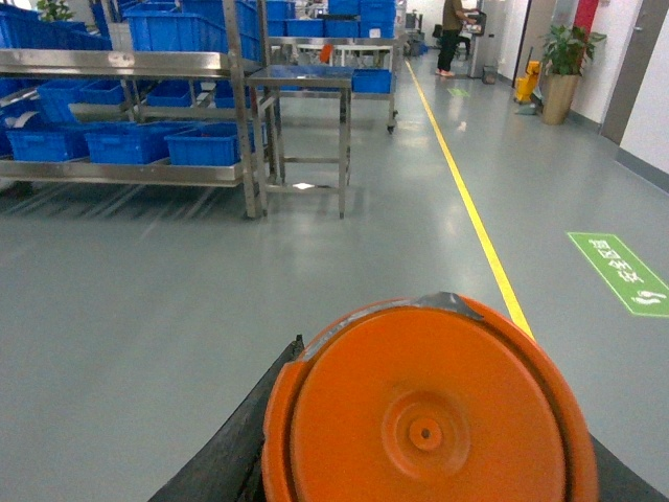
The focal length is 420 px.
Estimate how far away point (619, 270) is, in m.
2.039
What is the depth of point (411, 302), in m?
0.072
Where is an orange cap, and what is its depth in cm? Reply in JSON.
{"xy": [430, 412], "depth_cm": 6.4}
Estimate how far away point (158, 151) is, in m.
2.398
